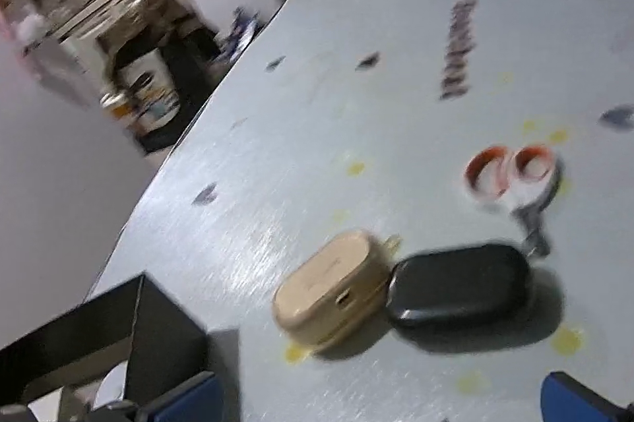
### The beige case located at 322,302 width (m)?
I'd estimate 0.045 meters.

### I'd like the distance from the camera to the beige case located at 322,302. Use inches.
Approximately 9.9 inches.

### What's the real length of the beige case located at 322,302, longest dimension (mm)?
Somewhere around 67 millimeters.

